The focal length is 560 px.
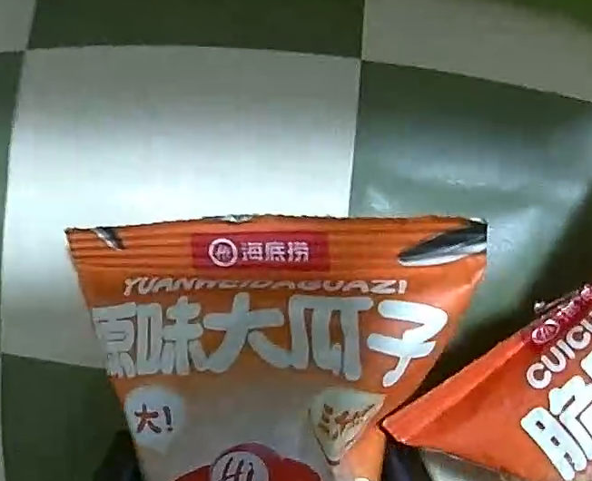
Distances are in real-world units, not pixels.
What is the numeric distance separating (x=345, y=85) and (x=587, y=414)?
0.088 m

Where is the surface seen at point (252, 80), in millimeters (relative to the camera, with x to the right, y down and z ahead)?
(-10, -37, 125)

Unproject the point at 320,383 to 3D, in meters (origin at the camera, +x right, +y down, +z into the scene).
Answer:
(0.004, 0.023, 0.089)

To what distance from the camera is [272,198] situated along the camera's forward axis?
127mm

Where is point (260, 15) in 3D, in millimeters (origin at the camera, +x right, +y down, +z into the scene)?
(-8, -53, 125)

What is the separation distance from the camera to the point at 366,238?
8.8cm

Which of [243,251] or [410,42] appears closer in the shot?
[243,251]

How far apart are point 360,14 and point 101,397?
11.1 cm

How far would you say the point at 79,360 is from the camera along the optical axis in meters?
0.127

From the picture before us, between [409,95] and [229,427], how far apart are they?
8.3 centimetres

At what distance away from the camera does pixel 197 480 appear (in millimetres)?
90

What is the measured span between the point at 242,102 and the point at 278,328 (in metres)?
0.059

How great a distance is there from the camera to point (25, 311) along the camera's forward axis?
0.126 m

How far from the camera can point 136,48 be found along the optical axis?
12.5 centimetres

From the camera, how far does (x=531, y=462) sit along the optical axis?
0.330 feet

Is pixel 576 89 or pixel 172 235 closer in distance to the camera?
pixel 172 235

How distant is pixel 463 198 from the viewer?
12.7 centimetres

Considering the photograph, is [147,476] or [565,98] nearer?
[147,476]

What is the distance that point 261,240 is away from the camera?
0.295ft

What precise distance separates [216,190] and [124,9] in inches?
2.01

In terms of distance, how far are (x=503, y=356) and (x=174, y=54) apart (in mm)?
100
